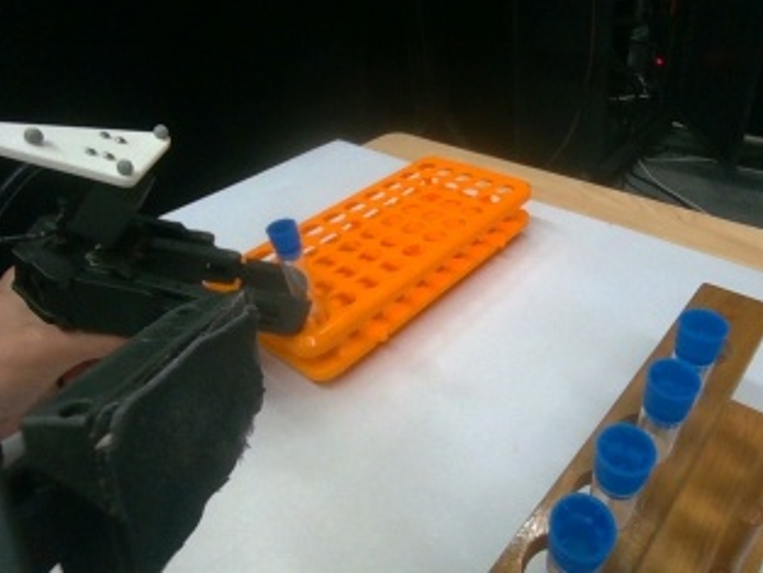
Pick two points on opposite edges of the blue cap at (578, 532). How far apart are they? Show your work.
Actual size ≈ 1.6 cm
Opposite edges: (549, 532), (615, 532)
Apparent size = 615 - 549 = 66 px
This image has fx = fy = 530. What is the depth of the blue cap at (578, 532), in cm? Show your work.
Depth = focal length * actual size / apparent size = 530 * 1.6 / 66 = 12.8 cm
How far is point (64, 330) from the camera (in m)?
0.252
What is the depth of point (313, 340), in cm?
31.3
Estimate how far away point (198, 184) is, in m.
1.199
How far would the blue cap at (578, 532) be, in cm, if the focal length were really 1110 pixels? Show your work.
Depth = focal length * actual size / apparent size = 1110 * 1.6 / 66 = 26.9 cm
